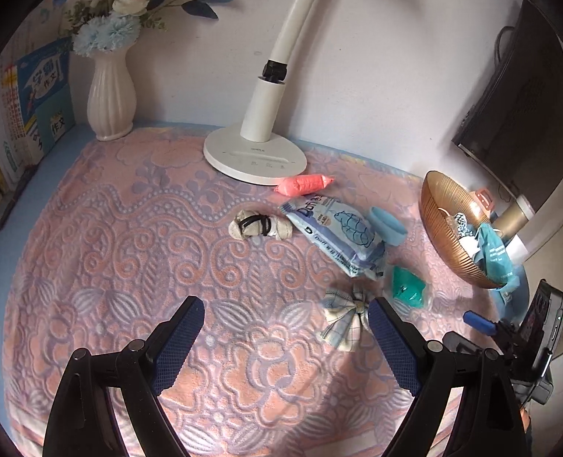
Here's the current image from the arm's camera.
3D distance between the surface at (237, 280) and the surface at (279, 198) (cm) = 12.4
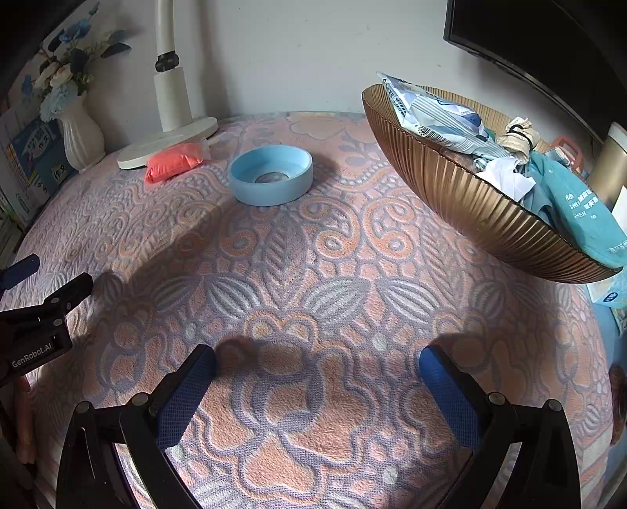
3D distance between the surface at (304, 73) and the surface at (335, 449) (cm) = 42.3
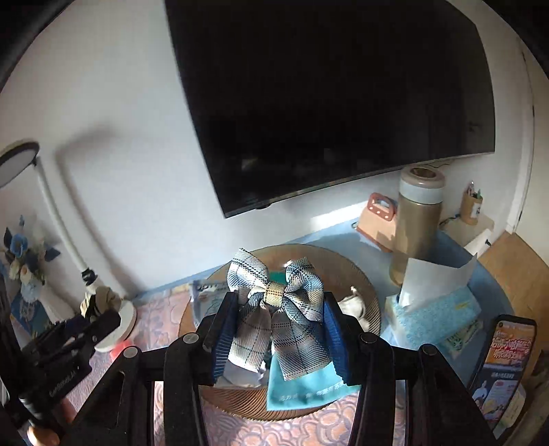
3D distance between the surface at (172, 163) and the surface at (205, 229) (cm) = 15.3
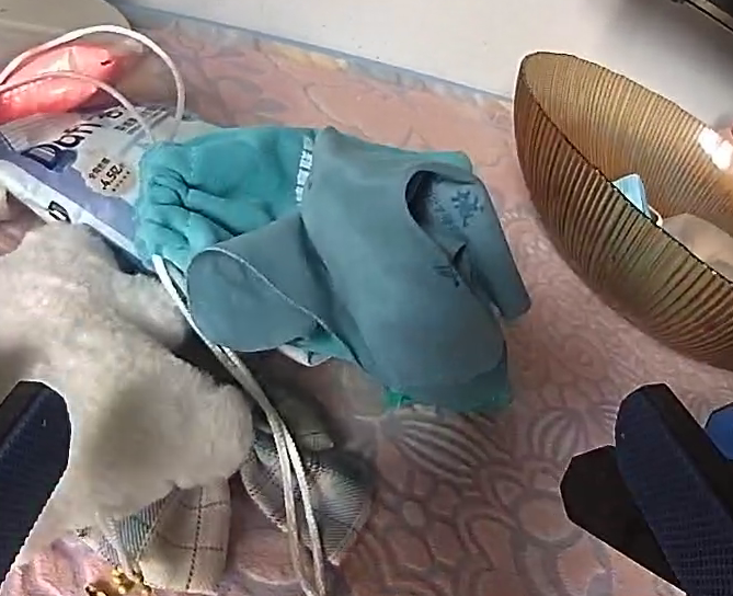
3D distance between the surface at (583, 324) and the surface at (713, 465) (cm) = 23.1
